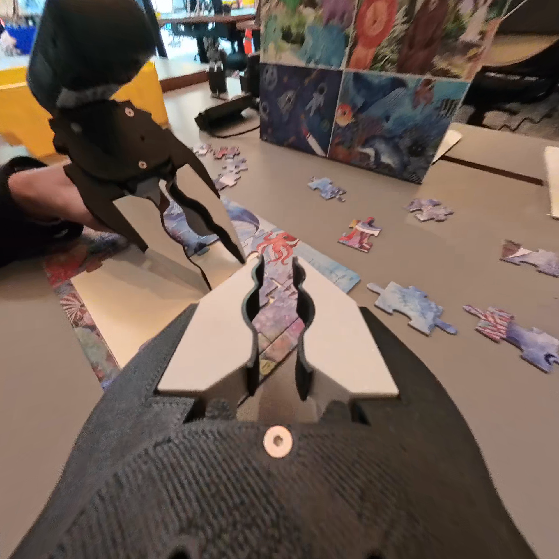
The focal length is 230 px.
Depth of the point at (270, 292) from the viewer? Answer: The depth of the point at (270, 292) is 219mm.
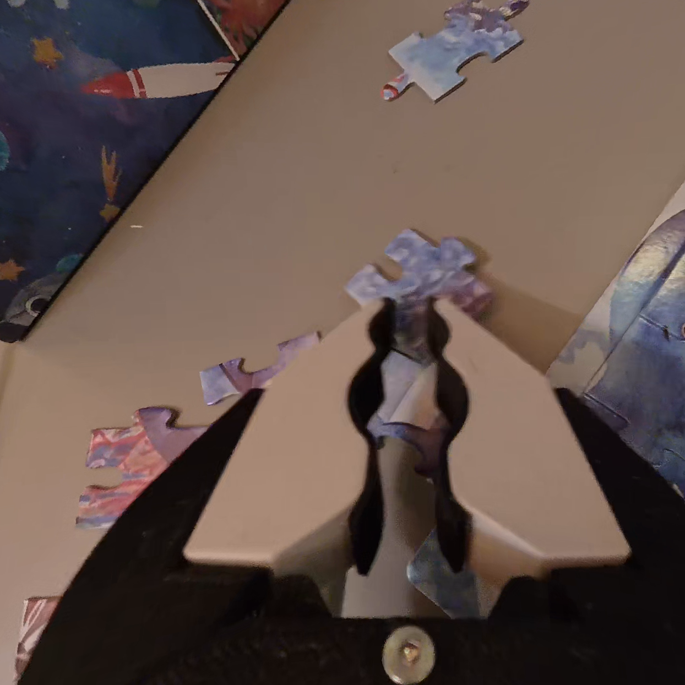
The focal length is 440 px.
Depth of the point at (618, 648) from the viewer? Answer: The depth of the point at (618, 648) is 45mm.
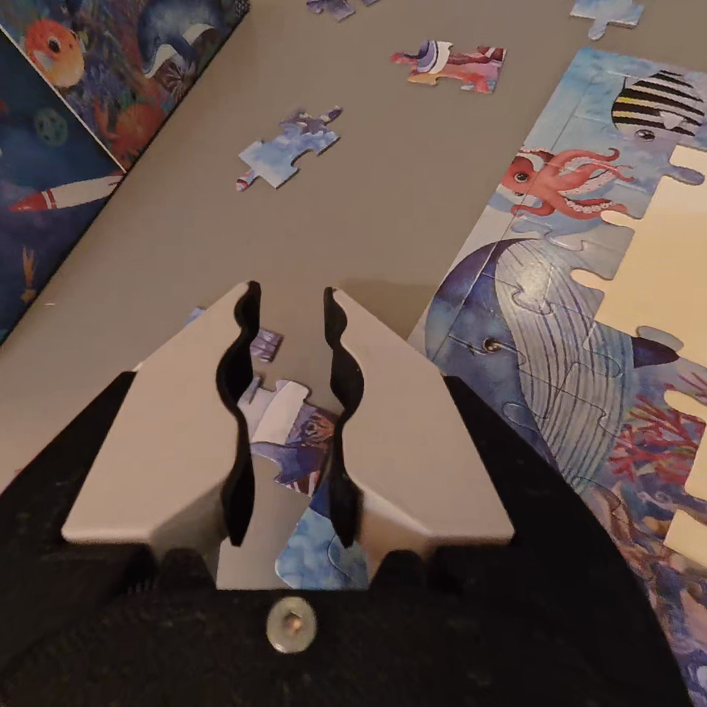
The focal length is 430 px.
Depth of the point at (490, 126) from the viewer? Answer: The depth of the point at (490, 126) is 227mm.
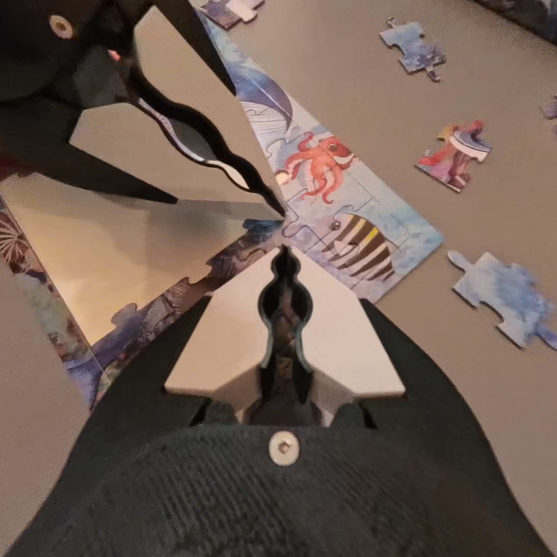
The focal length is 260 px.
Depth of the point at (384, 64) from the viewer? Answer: The depth of the point at (384, 64) is 193mm.
